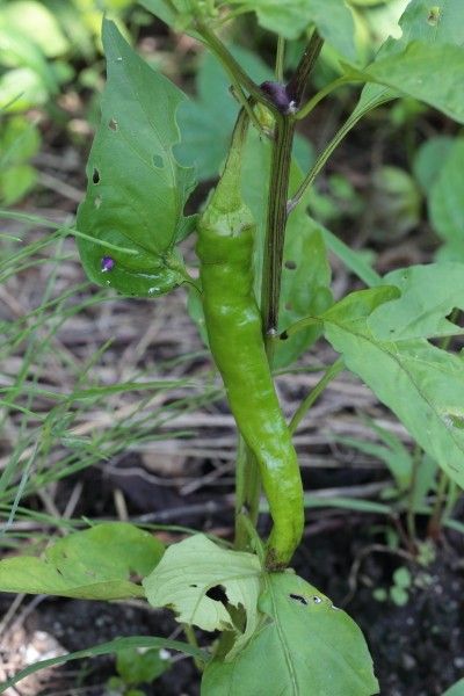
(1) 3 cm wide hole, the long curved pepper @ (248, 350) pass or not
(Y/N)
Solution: Y
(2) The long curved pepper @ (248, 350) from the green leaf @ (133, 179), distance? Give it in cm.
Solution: 7.1 cm
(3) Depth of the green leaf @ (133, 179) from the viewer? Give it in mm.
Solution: 476 mm
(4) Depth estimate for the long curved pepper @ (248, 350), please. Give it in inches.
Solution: 19.3 in
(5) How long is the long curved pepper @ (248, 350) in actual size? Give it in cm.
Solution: 15.6 cm
